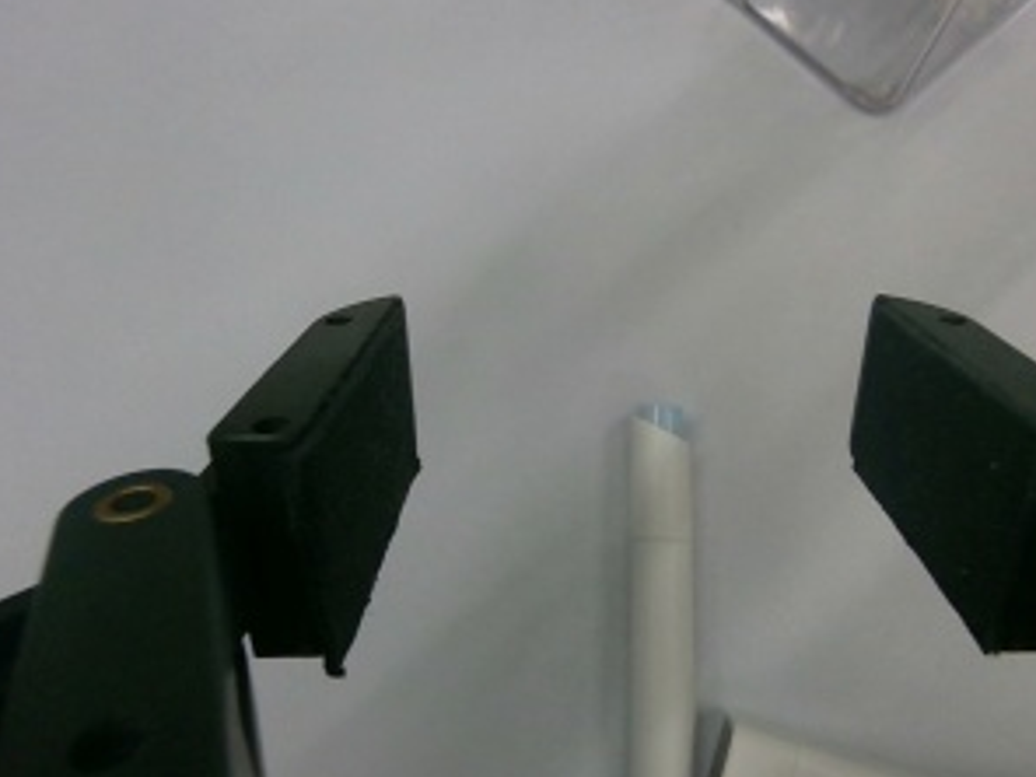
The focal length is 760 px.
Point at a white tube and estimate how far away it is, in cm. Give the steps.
Position in the image: (663, 705)
Opposite edges: (635, 605), (691, 605)
Apparent size = 691 - 635 = 56 px
True size ≈ 1.1 cm
Depth = focal length × true size / apparent size = 760 × 1.1 / 56 = 14.9 cm
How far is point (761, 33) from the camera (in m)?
0.20
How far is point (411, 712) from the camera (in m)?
0.16
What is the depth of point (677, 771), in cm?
14.7
